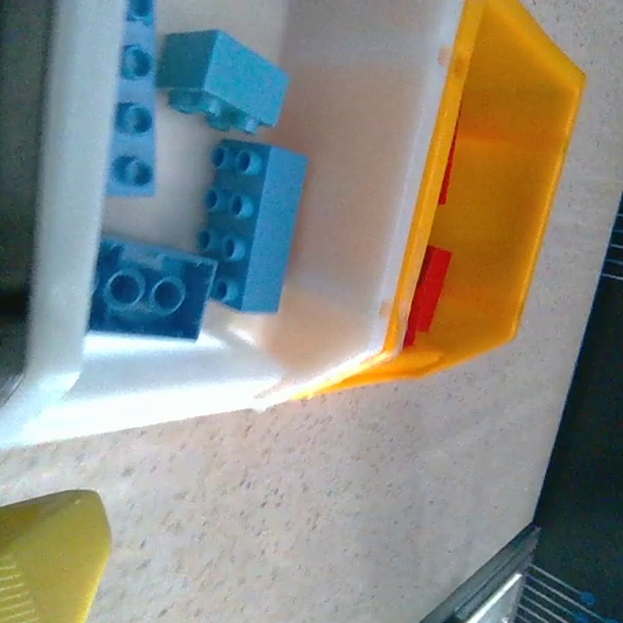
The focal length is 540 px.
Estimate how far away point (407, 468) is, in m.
0.41
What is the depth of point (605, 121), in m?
0.50
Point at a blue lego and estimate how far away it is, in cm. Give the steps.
Pixel: (212, 75)
Endpoints: (205, 112), (239, 44)
Span in the image = sqrt((239 - 205)^2 + (112 - 44)^2) = 76 px
Physical span: about 2.4 cm
Distance = focal length * physical span / span in the image = 540 * 2.4 / 76 = 17.1 cm
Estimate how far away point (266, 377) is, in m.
0.21
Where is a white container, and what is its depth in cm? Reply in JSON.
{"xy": [364, 62], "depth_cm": 18.9}
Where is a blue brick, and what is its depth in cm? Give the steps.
Pixel: (151, 290)
Endpoints: (142, 334), (160, 248)
Span in the image = sqrt((160 - 142)^2 + (334 - 248)^2) = 88 px
Physical span: about 3.0 cm
Distance = focal length * physical span / span in the image = 540 * 3.0 / 88 = 18.4 cm
